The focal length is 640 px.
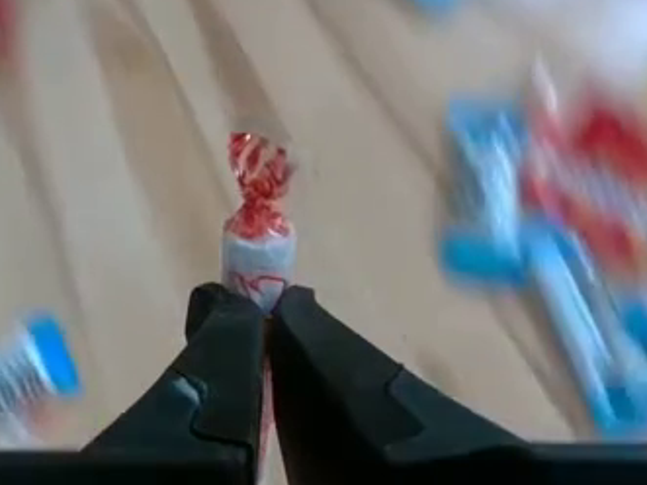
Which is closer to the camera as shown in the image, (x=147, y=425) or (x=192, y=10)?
(x=147, y=425)

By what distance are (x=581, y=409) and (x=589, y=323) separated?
36 millimetres

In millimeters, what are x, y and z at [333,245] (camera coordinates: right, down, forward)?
(3, 1, 315)

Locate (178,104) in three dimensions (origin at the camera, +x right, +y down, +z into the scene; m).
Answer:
(-0.084, -0.080, 0.357)

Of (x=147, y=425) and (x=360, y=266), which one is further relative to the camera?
(x=360, y=266)

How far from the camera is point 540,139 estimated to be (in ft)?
1.126

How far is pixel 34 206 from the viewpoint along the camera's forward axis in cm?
31.7

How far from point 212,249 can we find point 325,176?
0.071m

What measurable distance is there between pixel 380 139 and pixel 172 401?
29.5 centimetres

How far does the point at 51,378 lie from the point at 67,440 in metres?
0.027

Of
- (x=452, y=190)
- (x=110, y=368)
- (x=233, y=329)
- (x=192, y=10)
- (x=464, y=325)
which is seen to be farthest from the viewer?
(x=192, y=10)

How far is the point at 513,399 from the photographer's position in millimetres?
281

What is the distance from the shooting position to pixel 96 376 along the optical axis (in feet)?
0.898

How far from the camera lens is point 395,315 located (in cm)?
29.8

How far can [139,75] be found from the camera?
1.205 feet

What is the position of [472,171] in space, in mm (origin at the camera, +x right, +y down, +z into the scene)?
(71, -36, 329)

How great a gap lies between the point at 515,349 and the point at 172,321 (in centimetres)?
15.0

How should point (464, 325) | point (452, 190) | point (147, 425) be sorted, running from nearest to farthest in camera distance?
point (147, 425) → point (464, 325) → point (452, 190)

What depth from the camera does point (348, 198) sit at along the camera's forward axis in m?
0.328

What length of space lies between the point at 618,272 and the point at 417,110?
12.7 cm

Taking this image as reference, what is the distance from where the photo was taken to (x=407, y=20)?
0.396m

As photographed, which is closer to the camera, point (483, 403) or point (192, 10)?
point (483, 403)

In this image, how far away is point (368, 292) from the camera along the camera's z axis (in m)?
0.303
